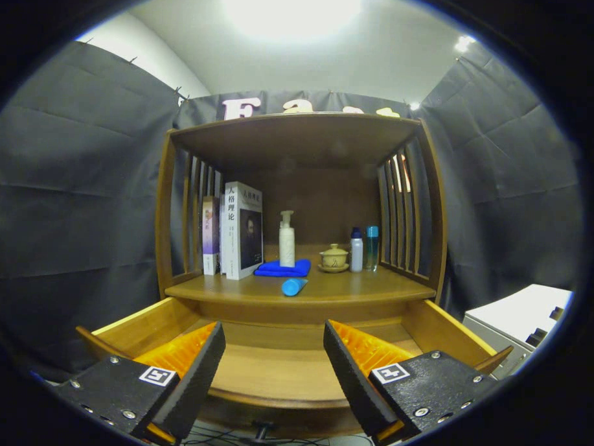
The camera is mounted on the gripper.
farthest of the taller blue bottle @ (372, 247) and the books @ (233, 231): the taller blue bottle
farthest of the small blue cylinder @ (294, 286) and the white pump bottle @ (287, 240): the white pump bottle
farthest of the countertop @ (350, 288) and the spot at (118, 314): the spot at (118, 314)
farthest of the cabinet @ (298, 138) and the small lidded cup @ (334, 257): the small lidded cup
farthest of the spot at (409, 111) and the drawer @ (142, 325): the spot at (409, 111)
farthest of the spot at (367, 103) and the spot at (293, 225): the spot at (367, 103)
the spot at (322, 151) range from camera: 21.3 inches
